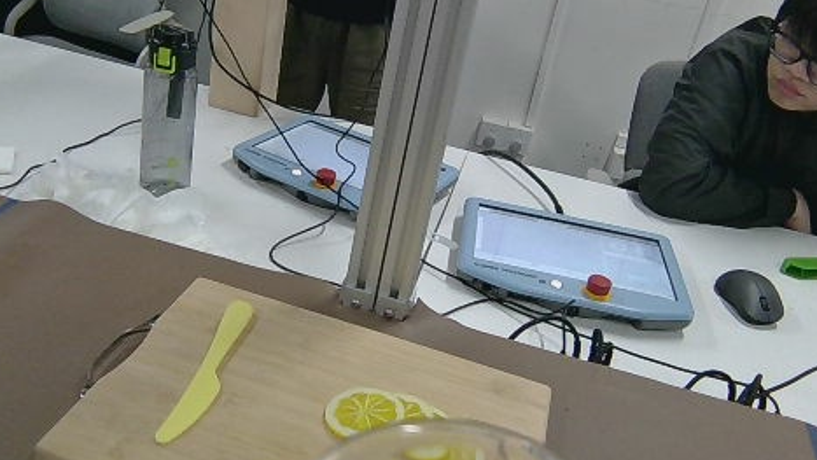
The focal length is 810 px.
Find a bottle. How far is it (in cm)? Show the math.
Position in the image: (172, 46)
Endpoints: (142, 108), (194, 110)
Apparent size = sqrt((194 - 142)**2 + (110 - 108)**2) = 52 px
Physical size ~ 6.7 cm
Distance from the camera = focal length * physical size / apparent size = 810 * 6.7 / 52 = 104.4 cm
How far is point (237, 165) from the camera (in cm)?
123.8
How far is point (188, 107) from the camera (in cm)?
107.0
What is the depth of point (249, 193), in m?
1.163
